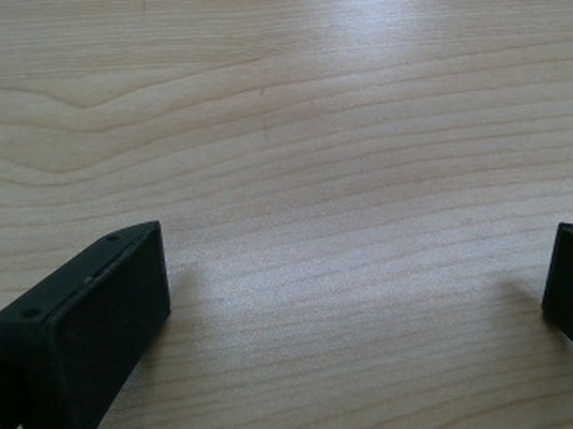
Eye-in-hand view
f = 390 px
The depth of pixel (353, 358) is 9 cm.
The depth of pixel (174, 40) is 14 cm.
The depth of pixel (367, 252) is 10 cm.
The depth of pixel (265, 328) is 10 cm.
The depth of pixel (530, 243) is 10 cm.
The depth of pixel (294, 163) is 12 cm.
